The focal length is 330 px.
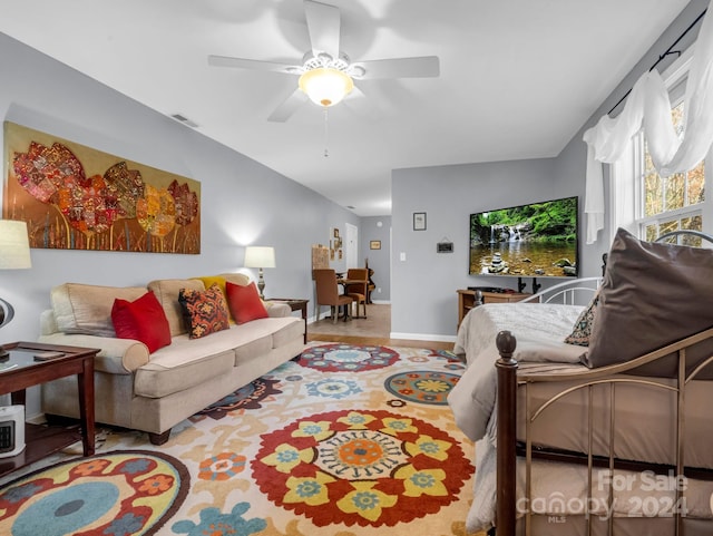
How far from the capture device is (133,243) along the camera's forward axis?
112 inches

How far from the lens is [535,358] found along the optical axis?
3.52 ft

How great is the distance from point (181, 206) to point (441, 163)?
3364mm

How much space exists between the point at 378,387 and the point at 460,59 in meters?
2.58

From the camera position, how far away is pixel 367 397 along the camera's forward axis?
104 inches

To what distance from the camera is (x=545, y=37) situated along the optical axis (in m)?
2.08

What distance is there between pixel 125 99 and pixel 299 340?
8.71 ft

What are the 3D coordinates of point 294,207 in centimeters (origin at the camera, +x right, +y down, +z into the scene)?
(-104, -101, 561)

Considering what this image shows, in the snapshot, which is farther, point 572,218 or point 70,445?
point 572,218

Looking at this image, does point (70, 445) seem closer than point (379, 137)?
Yes

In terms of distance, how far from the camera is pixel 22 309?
2.13m

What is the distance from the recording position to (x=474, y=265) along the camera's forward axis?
4.55 m

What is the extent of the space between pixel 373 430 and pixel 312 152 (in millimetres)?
3282

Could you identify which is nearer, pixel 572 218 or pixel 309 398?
pixel 309 398

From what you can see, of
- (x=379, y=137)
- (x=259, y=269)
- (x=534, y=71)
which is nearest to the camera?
(x=534, y=71)

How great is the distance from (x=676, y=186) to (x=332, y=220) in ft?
19.3

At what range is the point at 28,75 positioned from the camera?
2.16 m

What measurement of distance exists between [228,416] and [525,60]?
10.6 ft

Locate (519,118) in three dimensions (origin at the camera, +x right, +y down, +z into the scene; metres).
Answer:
(1.58, -1.45, 3.23)

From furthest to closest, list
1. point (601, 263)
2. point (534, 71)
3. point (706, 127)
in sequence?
point (601, 263), point (534, 71), point (706, 127)

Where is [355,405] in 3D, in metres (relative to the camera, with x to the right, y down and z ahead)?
(0.00, 1.03, 2.51)

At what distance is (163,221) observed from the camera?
3125mm

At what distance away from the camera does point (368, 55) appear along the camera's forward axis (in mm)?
2232
